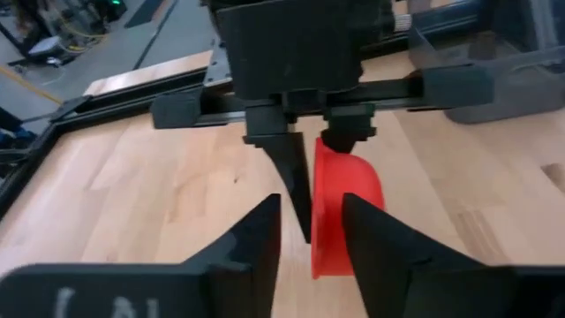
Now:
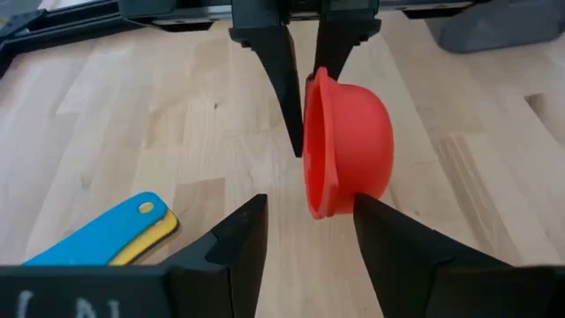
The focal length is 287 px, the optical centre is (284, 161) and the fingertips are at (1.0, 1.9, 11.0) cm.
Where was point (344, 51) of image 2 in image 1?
[348, 146]
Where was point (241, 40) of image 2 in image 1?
[253, 144]
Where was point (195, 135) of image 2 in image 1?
[216, 208]
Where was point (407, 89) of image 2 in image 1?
[419, 162]
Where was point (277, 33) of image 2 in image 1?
[284, 137]
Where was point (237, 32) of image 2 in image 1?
[249, 139]
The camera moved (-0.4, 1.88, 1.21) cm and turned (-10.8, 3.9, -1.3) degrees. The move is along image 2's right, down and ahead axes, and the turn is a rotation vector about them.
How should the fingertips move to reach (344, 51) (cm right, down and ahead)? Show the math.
Match in image 1: (348, 146)
Lens distortion: small
Without the rotation = (348, 146) rotated by (10.8, -3.9, 1.3) degrees = (330, 92)
Parallax in y = 92 - 51 = 41 px
Pixels from centre = 92 - 161 = -69 px
Depth = (focal length · move down - pixels from centre · move ahead) / parallax = (287 · 1.88 - (-69) · 1.21) / 41 = (539.56 - (-83.49)) / 41 = 623.05 / 41 = 15.2 cm
Right of the camera = (x - centre x) · depth / focal length = (344 - 284) · 15.2 / 287 = 3.2 cm
Down from the camera = (y - centre y) · depth / focal length = (51 - 161) · 15.2 / 287 = -5.8 cm
From the fingertips = (right, down, depth) - fingertips = (3.2, -5.8, 15.2) - (1.0, 1.9, 11.0) = (2.2, -7.7, 4.2) cm
Between the fingers? no
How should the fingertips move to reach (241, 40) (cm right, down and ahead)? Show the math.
Match in image 1: (253, 144)
Lens distortion: small
Without the rotation = (253, 144) rotated by (10.8, -3.9, 1.3) degrees = (233, 87)
Parallax in y = 87 - 40 = 47 px
Pixels from centre = 87 - 161 = -74 px
Depth = (focal length · move down - pixels from centre · move ahead) / parallax = (287 · 1.88 - (-74) · 1.21) / 47 = (539.56 - (-89.54)) / 47 = 629.1 / 47 = 13.4 cm
Right of the camera = (x - centre x) · depth / focal length = (241 - 284) · 13.4 / 287 = -2.0 cm
Down from the camera = (y - centre y) · depth / focal length = (40 - 161) · 13.4 / 287 = -5.6 cm
From the fingertips = (right, down, depth) - fingertips = (-2.0, -5.6, 13.4) - (1.0, 1.9, 11.0) = (-3.0, -7.5, 2.4) cm
Between the fingers? no
